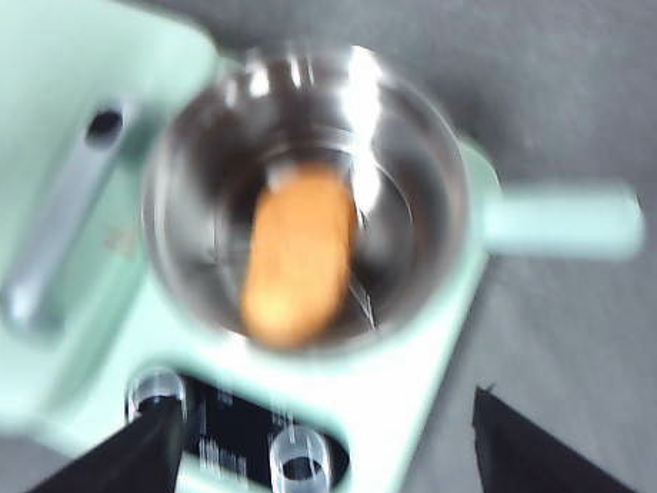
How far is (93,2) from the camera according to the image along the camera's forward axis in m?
0.385

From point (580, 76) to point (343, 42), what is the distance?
16.6 centimetres

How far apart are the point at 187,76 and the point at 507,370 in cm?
26.4

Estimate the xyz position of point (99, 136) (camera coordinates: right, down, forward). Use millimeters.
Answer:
(-115, -55, 324)

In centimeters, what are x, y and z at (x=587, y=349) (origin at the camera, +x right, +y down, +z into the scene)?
(16.4, 6.5, 40.8)

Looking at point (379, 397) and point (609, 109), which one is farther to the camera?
point (609, 109)

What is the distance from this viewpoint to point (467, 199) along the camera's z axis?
0.283 meters

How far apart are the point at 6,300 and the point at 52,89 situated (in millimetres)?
130

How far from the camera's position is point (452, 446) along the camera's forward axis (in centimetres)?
40.1

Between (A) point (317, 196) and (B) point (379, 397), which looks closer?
(A) point (317, 196)

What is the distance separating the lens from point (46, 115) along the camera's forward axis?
36.8cm

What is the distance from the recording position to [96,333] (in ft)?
1.167

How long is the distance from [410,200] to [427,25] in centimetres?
20.4

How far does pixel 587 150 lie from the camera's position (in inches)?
17.16

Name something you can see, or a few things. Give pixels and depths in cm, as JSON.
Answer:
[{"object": "potato", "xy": [297, 256], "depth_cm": 29.3}]

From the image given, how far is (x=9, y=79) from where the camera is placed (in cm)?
37.6

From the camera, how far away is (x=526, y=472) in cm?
9.3

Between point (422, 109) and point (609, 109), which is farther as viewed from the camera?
point (609, 109)
